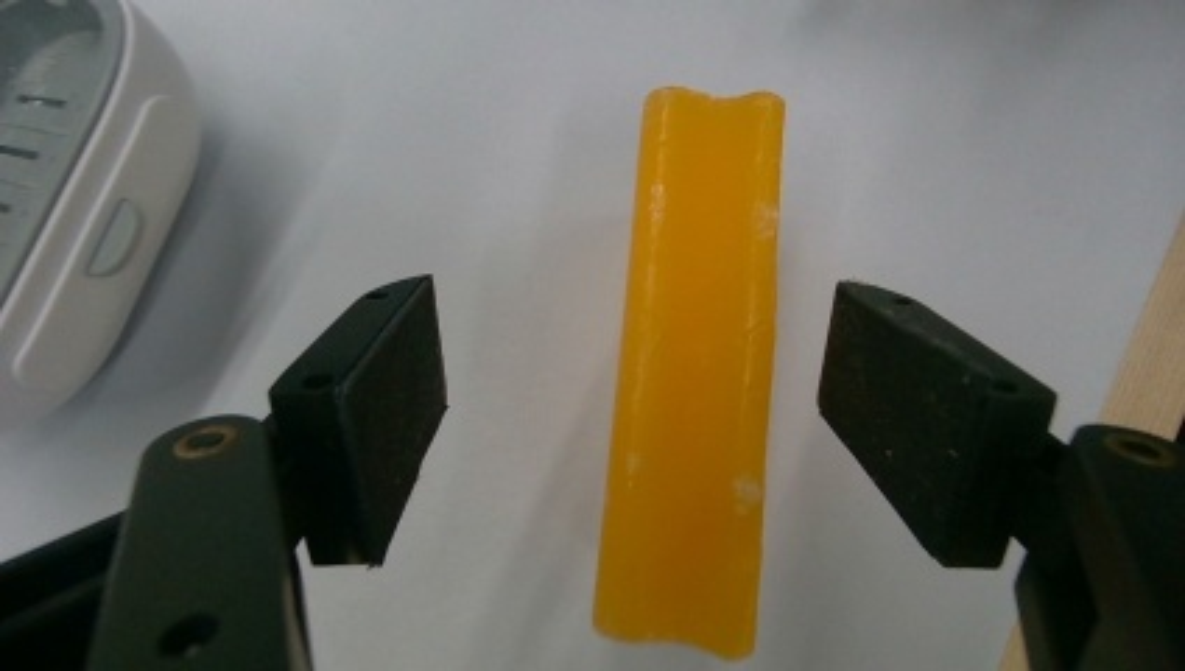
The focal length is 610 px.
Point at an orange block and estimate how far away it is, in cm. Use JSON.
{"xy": [700, 378], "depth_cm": 11.1}
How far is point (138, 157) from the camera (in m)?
0.150
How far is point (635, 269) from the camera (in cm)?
11.9
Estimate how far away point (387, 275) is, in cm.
18.9
